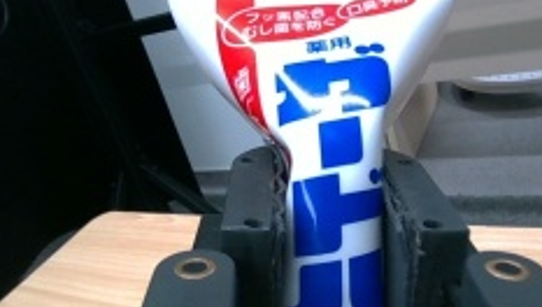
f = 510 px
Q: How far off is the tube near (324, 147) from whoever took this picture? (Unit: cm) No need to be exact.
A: approx. 9 centimeters
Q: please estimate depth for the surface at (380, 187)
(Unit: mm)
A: approx. 87 millimeters
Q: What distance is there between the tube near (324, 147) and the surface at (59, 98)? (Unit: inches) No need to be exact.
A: approx. 59 inches
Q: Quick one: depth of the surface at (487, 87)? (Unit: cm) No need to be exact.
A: approx. 170 centimeters
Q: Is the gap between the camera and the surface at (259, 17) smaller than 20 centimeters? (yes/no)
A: yes
